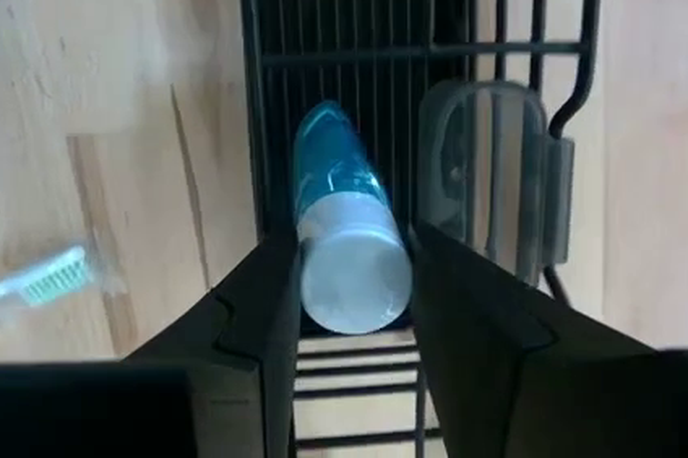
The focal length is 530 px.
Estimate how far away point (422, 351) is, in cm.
9.4
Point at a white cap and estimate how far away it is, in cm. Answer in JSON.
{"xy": [344, 224], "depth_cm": 9.8}
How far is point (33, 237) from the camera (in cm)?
21.6
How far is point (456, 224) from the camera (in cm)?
14.6
